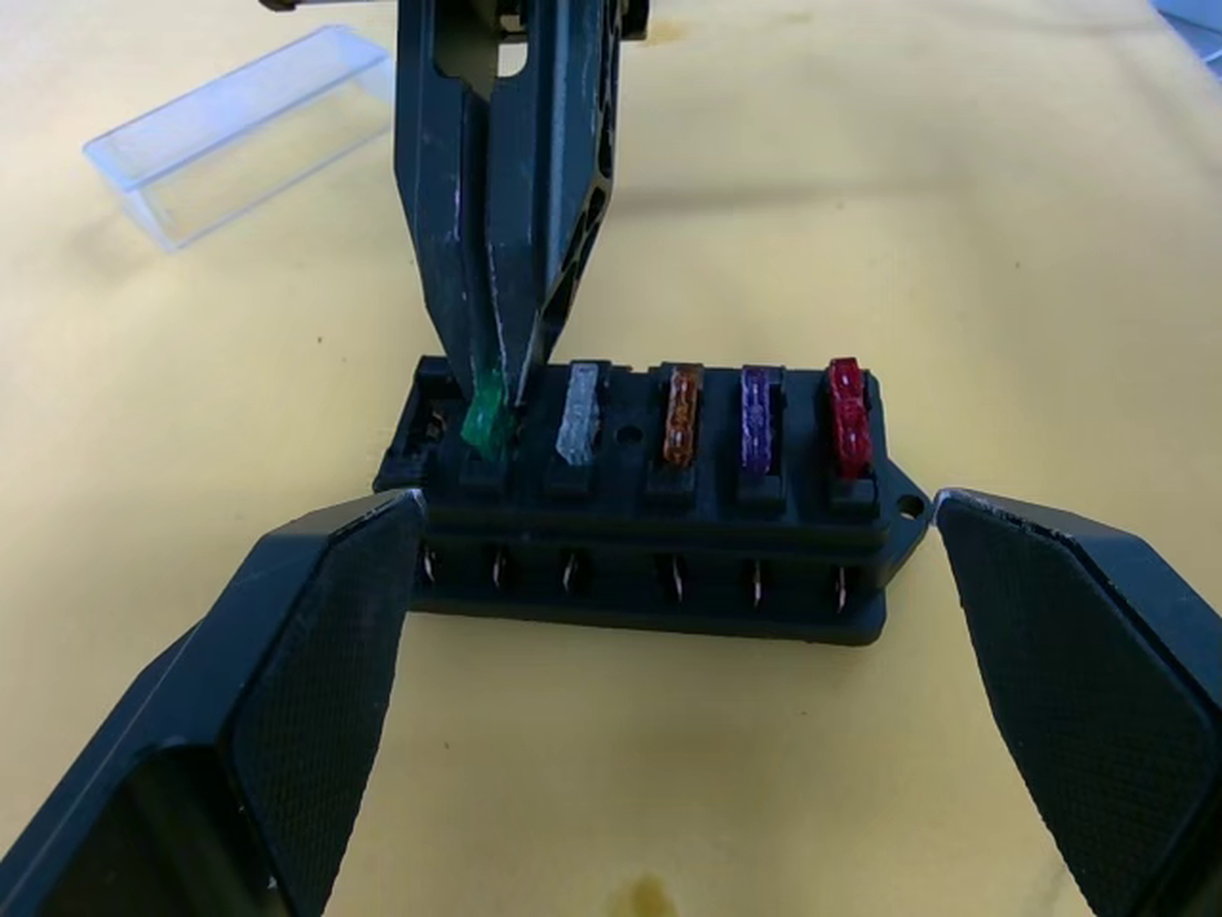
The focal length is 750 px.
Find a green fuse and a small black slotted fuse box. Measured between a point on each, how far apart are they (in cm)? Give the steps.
Green fuse: pixel (489, 421), depth ≈ 13.0 cm
Small black slotted fuse box: pixel (732, 501), depth ≈ 12.6 cm
Gap in the image plane ≈ 4.3 cm
Depth gap = 13.0 - 12.6 = 0.4 cm
Straight-line distance = sqrt(gap in the image plane^2 + depth gap^2) = sqrt(4.3^2 + 0.4^2) = 4.3 cm
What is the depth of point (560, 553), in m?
0.135
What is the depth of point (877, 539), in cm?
12.2
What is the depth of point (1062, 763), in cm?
7.5
